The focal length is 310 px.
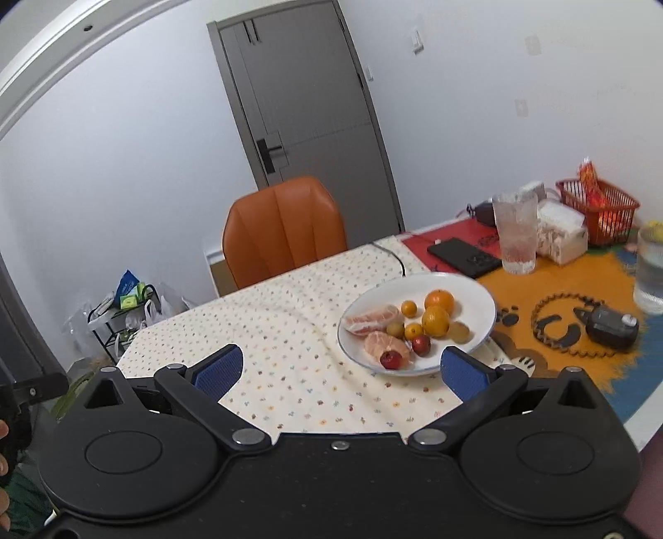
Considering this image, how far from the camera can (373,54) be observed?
1.465m

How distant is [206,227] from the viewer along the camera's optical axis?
6.413ft

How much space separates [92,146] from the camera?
5.000 ft

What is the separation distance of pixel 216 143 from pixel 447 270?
1.792 m

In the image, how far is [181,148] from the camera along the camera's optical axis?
172.1cm

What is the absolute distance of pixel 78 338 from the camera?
6.140 ft

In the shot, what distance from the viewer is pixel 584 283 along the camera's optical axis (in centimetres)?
37.3

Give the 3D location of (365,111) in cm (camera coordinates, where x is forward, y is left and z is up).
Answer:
(187.2, -16.7, 108.8)

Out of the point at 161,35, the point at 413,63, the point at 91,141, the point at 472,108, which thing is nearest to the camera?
the point at 472,108

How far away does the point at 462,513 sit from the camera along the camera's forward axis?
3.5cm

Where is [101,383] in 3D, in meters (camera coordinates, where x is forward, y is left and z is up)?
(0.066, 0.070, -0.032)

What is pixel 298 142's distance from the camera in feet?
6.149

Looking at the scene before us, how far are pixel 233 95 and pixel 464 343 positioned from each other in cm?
198.1

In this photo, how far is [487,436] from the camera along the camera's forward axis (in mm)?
53

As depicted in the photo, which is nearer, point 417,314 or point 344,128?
point 417,314

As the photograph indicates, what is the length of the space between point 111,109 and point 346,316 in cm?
225.6

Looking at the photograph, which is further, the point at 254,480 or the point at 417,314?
the point at 417,314

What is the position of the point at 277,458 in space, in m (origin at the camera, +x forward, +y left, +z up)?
(0.050, 0.012, -0.035)

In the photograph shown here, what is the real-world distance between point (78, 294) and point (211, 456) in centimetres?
280.9

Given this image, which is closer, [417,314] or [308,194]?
[417,314]

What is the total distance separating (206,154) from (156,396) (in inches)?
81.08

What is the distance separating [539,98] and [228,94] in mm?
1774

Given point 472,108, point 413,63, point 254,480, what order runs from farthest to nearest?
point 413,63 → point 472,108 → point 254,480
